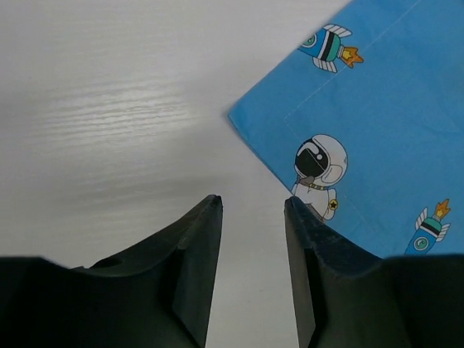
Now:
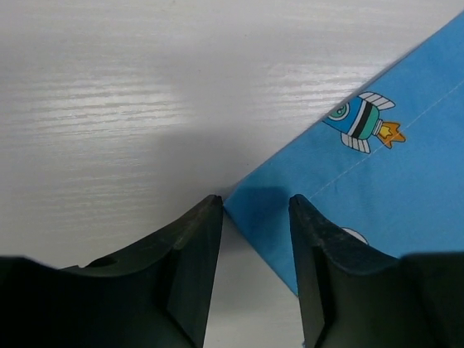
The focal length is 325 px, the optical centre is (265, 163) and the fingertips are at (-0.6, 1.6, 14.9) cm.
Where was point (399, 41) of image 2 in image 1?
out of view
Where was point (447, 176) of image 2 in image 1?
[401, 89]
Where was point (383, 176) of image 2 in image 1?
[349, 90]
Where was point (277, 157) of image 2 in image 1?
[266, 78]
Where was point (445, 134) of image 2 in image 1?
[395, 56]
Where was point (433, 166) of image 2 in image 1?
[388, 81]
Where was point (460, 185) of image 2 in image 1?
[412, 96]
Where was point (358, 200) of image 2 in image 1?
[332, 110]
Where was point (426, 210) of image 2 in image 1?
[386, 118]
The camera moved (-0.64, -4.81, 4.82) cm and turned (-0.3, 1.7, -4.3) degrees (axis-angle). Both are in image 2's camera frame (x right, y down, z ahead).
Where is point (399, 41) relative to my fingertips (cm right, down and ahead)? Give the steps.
In image 1: out of view, so can't triangulate
Estimated depth: about 14.1 cm
Right of the camera = (x - centre x) * depth / focal length = (399 - 265) * 14.1 / 325 = 5.8 cm
Down from the camera = (y - centre y) * depth / focal length = (41 - 163) * 14.1 / 325 = -5.3 cm
From the fingertips = (right, down, depth) - fingertips = (5.8, -5.3, 14.1) - (-0.6, 1.6, 14.9) = (6.4, -6.9, -0.8) cm
Would the fingertips close on that exact spot? no
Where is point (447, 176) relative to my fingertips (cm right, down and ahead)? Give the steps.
In image 1: (401, 89)
Lens distortion: small
With the camera's turn undone = (401, 89) rotated by (0.3, -1.7, 4.3) degrees = (395, 98)
Shift in y = 98 - 176 = -78 px
Pixels from centre = 98 - 163 = -65 px
Depth = (focal length * move down - pixels from centre * move ahead) / shift = (325 * (-4.81) - (-65) * 4.82) / (-78) = (-1563.25 - (-313.3)) / (-78) = -1249.95 / (-78) = 16.0 cm
Right of the camera = (x - centre x) * depth / focal length = (447 - 265) * 16.0 / 325 = 9.0 cm
Down from the camera = (y - centre y) * depth / focal length = (176 - 163) * 16.0 / 325 = 0.6 cm
From the fingertips = (right, down, depth) - fingertips = (9.0, 0.6, 16.0) - (-0.6, 1.6, 14.9) = (9.6, -1.0, 1.1) cm
Would the fingertips close on that exact spot? no
